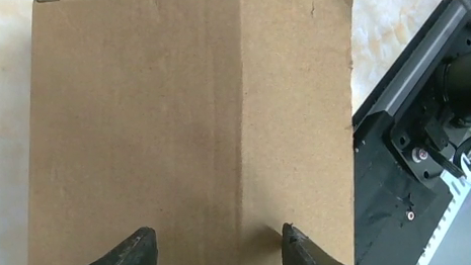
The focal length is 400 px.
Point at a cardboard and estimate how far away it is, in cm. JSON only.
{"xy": [192, 106], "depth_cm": 15.4}
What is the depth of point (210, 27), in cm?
15.3
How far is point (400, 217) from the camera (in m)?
0.334
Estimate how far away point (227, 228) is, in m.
0.150
